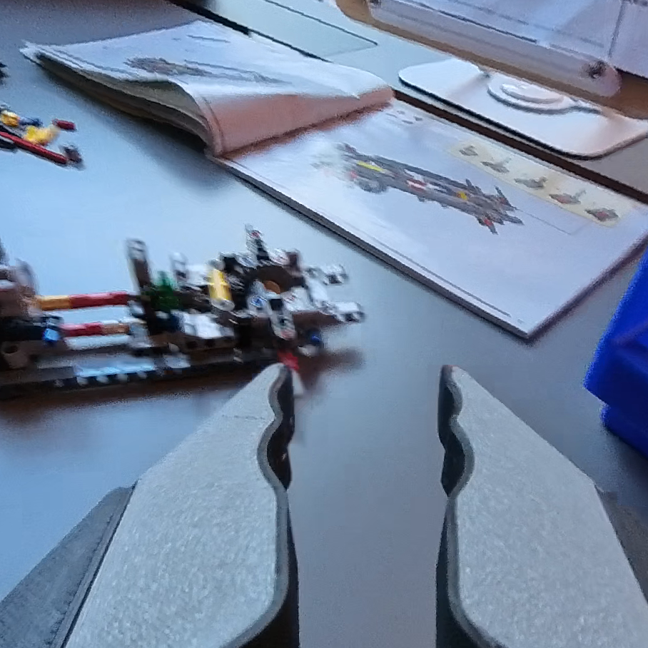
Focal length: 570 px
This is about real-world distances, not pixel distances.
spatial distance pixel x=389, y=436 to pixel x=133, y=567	181 mm
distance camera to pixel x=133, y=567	76 mm
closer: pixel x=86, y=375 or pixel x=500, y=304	pixel x=86, y=375
